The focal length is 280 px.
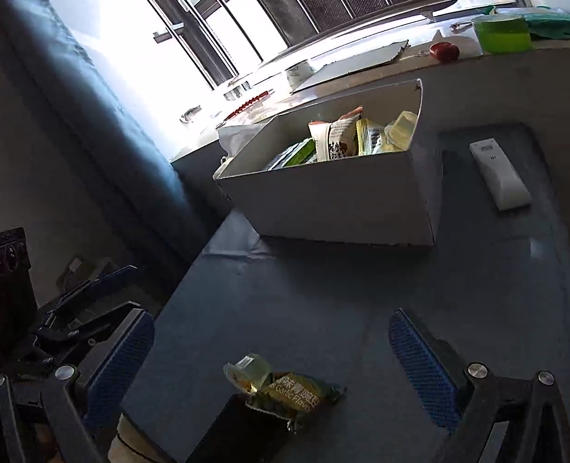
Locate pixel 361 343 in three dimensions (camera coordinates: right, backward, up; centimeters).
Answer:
(7.1, -24.1, -10.3)

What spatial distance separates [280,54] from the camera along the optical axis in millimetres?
837

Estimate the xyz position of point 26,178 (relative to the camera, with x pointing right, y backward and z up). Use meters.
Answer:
(-0.969, -0.724, 0.201)

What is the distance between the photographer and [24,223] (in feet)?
2.438

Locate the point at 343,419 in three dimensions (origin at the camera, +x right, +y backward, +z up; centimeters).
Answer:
(5.1, -19.4, -15.5)

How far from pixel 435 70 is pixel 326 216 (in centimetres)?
30.4

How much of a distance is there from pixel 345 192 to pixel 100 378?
0.267m

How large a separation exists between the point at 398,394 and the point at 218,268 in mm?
341

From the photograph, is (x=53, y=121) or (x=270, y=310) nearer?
(x=270, y=310)

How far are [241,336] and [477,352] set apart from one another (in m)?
0.255

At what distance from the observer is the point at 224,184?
40.2 cm

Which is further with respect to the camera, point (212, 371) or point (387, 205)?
point (212, 371)

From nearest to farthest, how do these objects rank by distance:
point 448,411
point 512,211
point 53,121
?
point 448,411
point 512,211
point 53,121

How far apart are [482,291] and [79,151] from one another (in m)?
0.913

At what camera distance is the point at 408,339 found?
9.0 centimetres

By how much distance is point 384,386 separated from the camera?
200 millimetres

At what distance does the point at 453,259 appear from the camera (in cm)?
25.0

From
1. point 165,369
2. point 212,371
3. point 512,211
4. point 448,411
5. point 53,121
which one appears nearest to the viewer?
point 448,411

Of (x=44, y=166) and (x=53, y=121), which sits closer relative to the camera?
(x=53, y=121)

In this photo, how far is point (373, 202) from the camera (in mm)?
277

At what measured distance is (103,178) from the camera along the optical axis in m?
0.686

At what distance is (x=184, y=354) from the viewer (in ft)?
1.120

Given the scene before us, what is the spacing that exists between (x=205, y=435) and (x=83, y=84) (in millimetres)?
798
